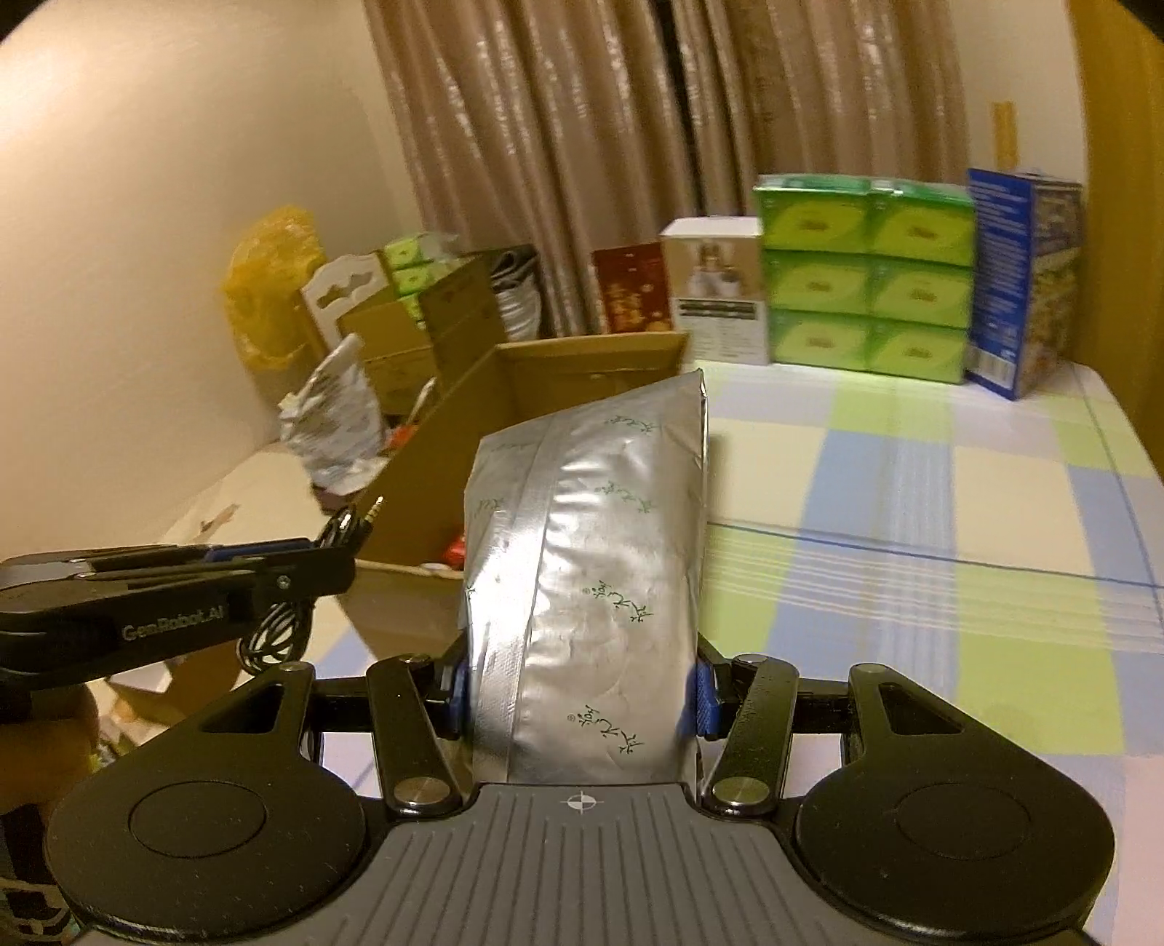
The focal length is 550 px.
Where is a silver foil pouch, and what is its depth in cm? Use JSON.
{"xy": [583, 503], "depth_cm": 11.8}
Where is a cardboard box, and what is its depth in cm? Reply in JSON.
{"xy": [401, 605], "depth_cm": 32.9}
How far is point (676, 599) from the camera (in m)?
0.108
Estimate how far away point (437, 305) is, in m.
1.239
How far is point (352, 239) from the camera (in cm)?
165.8
